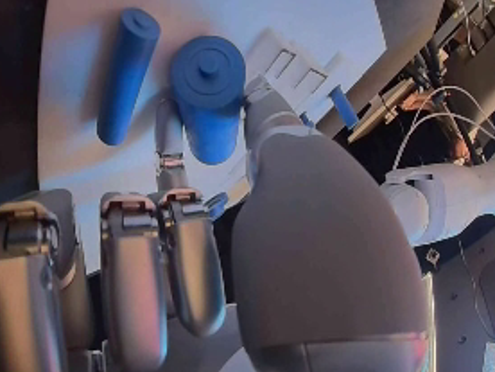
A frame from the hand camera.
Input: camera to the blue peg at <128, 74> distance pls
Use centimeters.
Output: about 7.8 centimeters
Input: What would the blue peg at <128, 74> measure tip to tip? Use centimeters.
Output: about 4.8 centimeters
